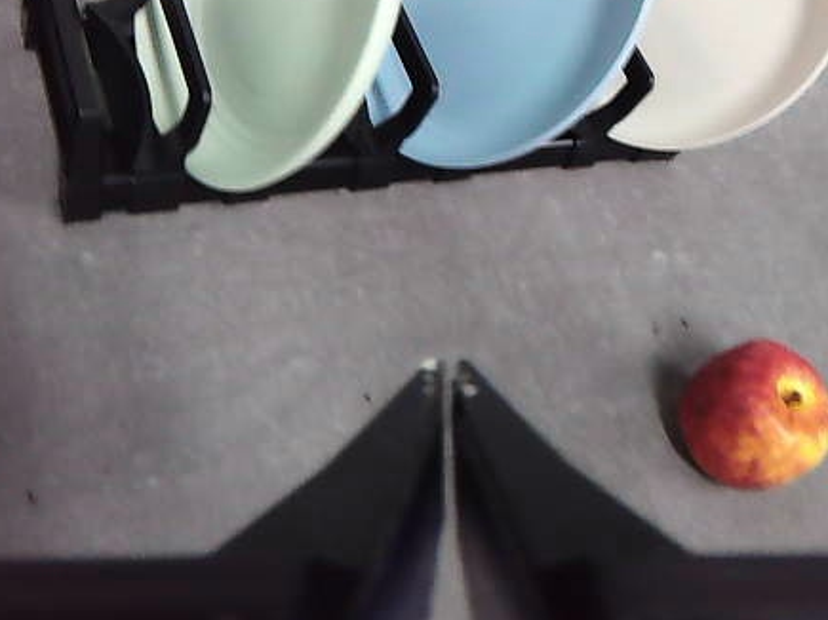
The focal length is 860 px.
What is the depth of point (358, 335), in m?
0.429
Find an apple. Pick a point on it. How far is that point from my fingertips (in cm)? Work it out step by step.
Where the fingertips would meet: pixel (448, 390), depth ≈ 13.3 cm
Apple: pixel (756, 415), depth ≈ 43.6 cm
Ahead = object depth - fingertip depth = 43.6 - 13.3 = 30.3 cm
Right of the fingertips ≈ 15.5 cm
Down from the fingertips ≈ 7.3 cm
Distance = sqrt(ahead^2 + right^2 + down^2) = sqrt(30.3^2 + 15.5^2 + 7.3^2) = 34.8 cm
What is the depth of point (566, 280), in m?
0.509
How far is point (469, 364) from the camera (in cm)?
44.6
